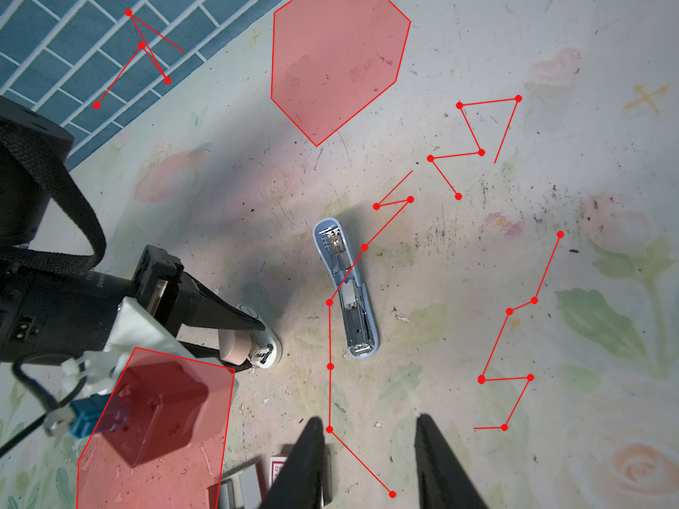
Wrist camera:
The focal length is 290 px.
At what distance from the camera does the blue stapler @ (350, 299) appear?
24.1 cm
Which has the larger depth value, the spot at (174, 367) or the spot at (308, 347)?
the spot at (308, 347)
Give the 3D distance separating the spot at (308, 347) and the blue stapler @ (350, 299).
6.4 cm
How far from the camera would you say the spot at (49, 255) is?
16.3 cm
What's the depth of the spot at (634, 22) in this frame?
20.4 cm
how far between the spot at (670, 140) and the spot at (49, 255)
37.5 cm
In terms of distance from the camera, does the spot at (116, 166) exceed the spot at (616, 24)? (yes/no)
yes
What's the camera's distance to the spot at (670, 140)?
17.3 cm
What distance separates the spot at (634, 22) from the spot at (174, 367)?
37.5 cm
